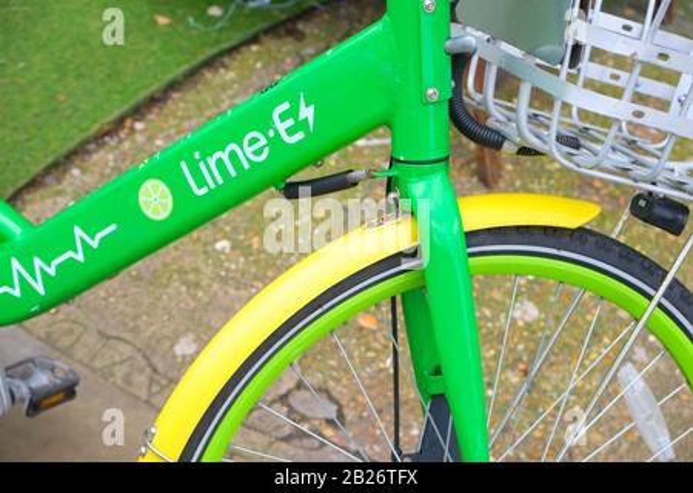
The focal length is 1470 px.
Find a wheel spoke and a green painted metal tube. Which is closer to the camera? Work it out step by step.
Wheel spoke: pixel (573, 379), depth ≈ 177.2 cm
Green painted metal tube: pixel (450, 302), depth ≈ 156.3 cm
Compare the depths: 156.3 < 177.2
Closer: green painted metal tube
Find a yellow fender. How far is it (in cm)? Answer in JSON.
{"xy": [316, 284], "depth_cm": 158.6}
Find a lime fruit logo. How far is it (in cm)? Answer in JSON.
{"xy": [156, 199], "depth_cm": 160.2}
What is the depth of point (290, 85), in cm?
153.0
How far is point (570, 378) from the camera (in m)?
2.43
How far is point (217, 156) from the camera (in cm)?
156.8
